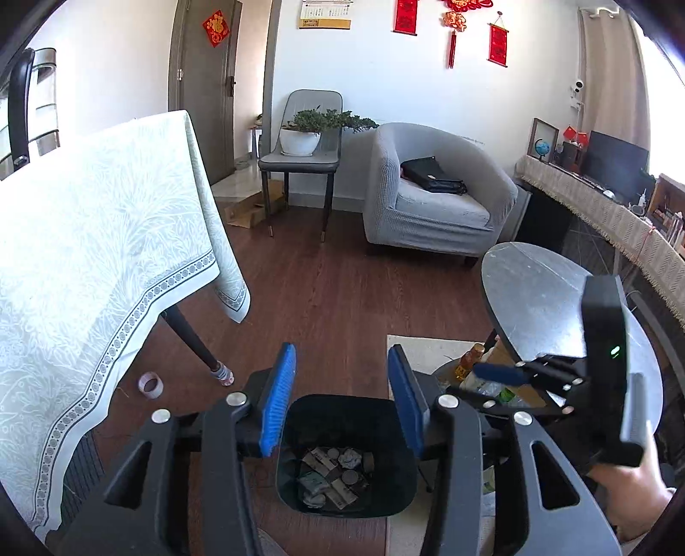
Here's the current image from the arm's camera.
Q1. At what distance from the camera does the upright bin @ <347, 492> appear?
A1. 479 millimetres

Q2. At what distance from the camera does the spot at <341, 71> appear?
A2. 1207 millimetres

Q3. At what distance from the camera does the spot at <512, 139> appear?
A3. 1296 millimetres

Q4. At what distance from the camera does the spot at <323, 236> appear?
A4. 1387 millimetres

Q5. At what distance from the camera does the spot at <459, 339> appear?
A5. 928 millimetres

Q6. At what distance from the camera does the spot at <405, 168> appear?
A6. 1333 millimetres

